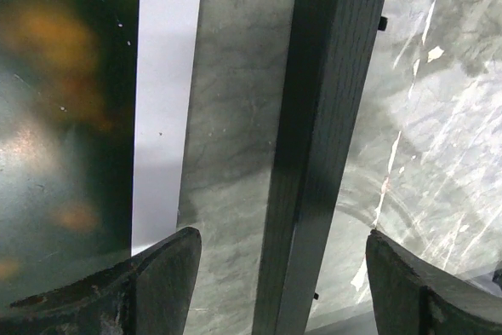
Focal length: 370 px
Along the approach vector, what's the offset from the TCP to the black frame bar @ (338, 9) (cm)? 2.9
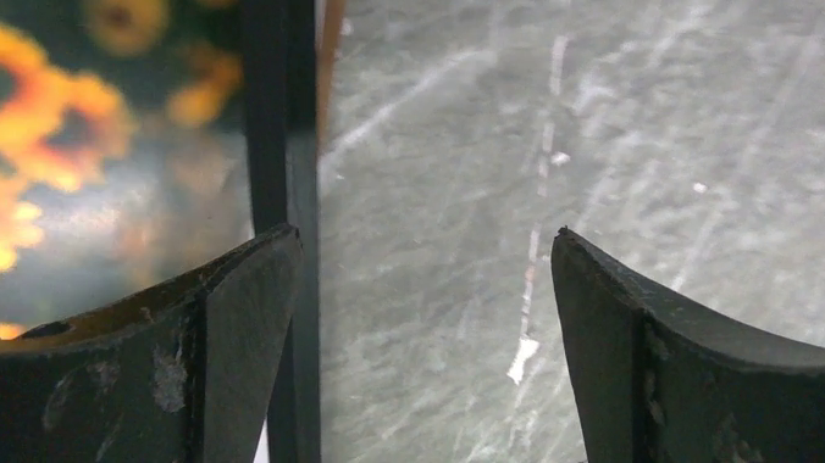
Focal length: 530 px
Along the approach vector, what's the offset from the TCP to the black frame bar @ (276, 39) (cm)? 8.0
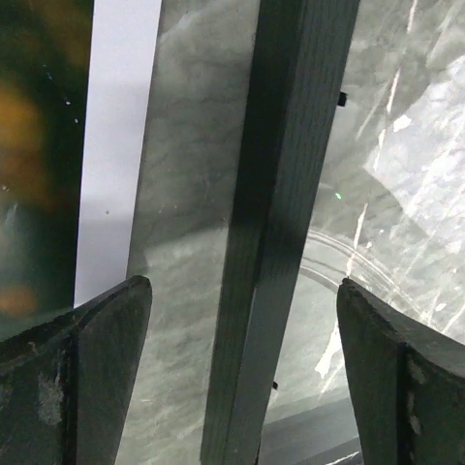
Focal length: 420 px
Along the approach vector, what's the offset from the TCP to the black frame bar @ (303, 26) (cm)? 3.2
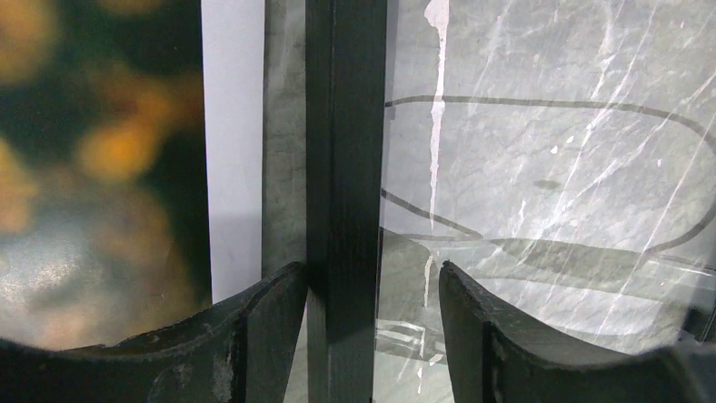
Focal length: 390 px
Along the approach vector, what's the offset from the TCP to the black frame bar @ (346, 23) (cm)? 3.8
